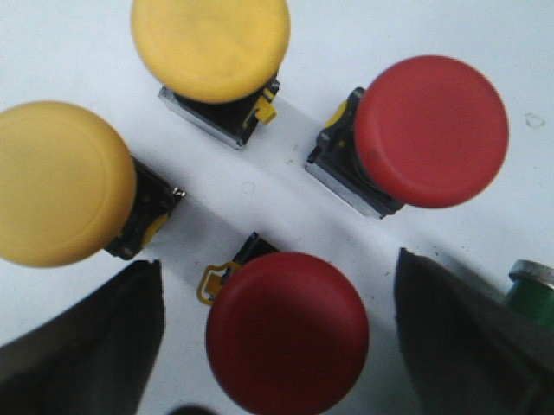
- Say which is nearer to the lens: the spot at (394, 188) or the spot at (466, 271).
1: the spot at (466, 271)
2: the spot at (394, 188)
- 2
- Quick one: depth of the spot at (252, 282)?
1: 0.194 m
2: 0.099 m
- 2
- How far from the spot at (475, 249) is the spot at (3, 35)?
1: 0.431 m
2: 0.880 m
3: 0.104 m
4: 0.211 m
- 4
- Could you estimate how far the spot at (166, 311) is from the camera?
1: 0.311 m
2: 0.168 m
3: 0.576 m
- 2
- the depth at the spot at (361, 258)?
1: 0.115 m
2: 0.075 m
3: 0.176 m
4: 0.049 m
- 3
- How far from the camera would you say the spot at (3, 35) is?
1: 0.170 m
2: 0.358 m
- 1
